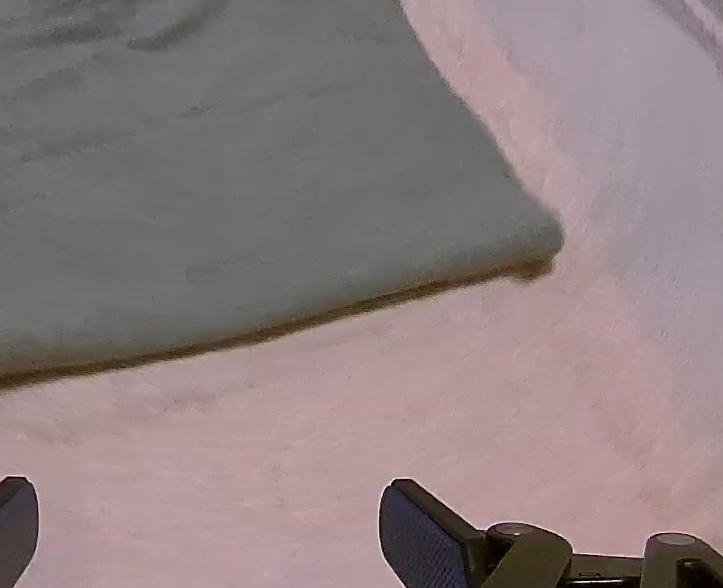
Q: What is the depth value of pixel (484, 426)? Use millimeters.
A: About 405 millimeters.
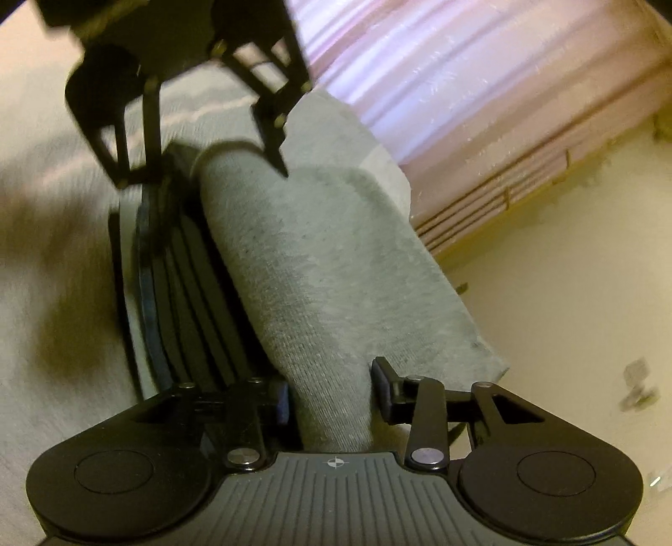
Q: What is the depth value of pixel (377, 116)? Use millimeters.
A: About 1588 millimeters.
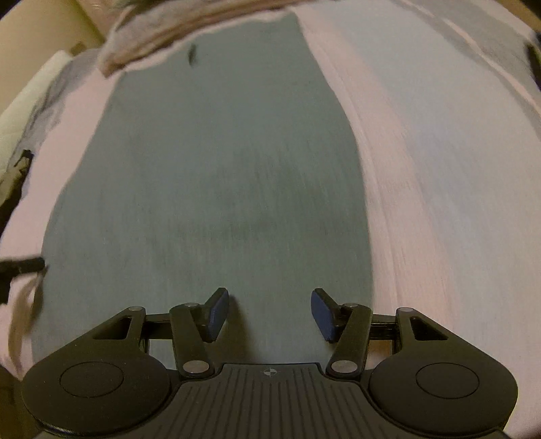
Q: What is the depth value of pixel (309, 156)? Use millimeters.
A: About 188 millimeters.
